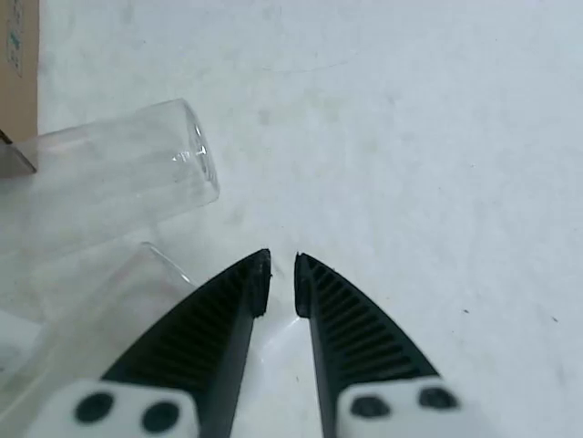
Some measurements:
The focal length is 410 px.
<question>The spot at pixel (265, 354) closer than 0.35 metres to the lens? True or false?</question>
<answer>True</answer>
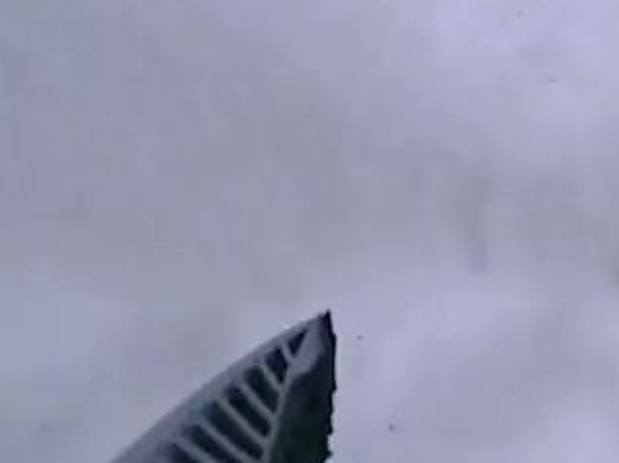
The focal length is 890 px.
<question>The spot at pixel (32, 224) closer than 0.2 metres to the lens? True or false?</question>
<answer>True</answer>
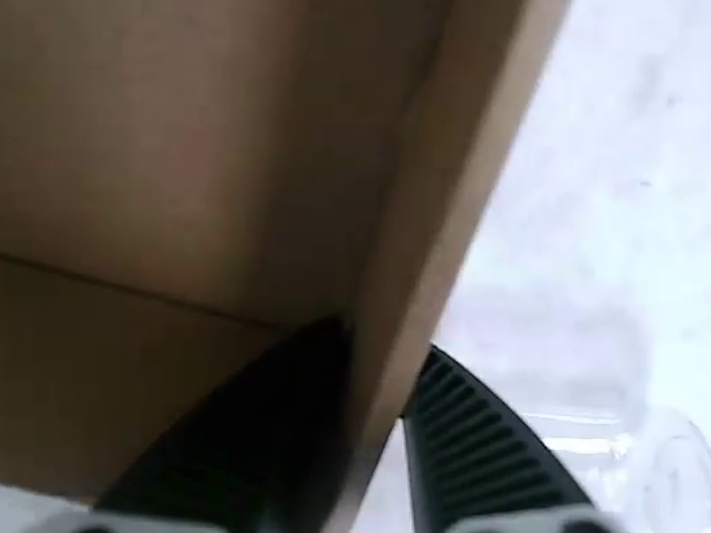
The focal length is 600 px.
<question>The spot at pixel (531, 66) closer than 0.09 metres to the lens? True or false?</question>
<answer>True</answer>
